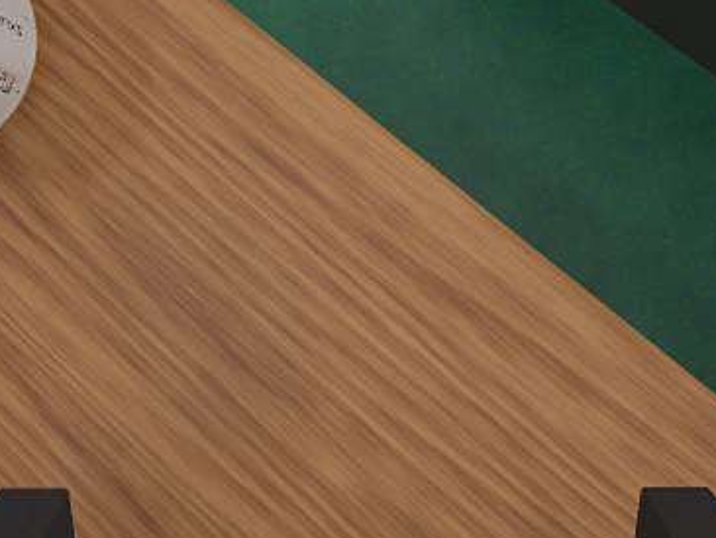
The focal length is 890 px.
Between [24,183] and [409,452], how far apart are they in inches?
5.71

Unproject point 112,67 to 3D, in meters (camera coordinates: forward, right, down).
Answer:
(0.274, -0.075, -0.062)

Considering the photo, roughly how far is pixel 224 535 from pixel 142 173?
0.11 m

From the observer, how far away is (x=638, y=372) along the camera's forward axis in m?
0.23

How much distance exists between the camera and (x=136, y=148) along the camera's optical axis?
0.887ft

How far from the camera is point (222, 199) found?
0.862ft

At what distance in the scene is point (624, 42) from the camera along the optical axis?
1074 mm

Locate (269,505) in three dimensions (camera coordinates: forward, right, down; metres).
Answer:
(0.252, -0.025, 0.067)

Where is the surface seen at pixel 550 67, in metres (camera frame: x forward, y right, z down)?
(1.093, 0.237, -0.247)

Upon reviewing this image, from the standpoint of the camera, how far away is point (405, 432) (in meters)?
0.24

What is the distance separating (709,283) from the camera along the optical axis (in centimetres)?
103.1

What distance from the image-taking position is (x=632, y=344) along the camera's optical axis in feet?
0.76

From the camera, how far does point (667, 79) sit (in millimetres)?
1059

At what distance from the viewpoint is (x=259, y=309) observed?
0.844ft
